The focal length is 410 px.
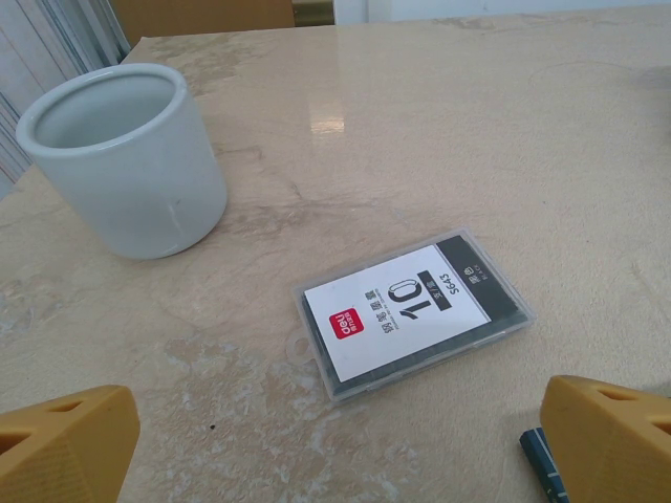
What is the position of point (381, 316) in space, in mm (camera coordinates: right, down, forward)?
(21, 29, 174)

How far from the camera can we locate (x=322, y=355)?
0.550 ft

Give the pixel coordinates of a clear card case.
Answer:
[414,315]

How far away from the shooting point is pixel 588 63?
302 mm

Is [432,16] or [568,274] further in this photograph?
[432,16]

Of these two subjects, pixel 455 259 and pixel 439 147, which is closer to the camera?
pixel 455 259

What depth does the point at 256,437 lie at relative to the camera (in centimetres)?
15.5

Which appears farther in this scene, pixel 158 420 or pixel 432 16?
pixel 432 16

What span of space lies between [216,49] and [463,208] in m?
0.294

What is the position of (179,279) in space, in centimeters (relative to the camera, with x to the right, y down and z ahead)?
(-7.7, 1.6, 20.9)

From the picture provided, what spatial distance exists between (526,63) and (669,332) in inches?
8.99

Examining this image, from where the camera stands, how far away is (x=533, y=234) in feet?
0.670

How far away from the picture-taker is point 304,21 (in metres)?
0.464

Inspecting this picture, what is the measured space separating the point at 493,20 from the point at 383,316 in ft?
1.069

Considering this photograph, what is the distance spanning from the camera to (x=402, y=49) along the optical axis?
345 millimetres

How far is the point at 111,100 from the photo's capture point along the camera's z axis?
0.199m

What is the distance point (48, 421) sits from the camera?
7.4 centimetres

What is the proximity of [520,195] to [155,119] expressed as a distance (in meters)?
0.186
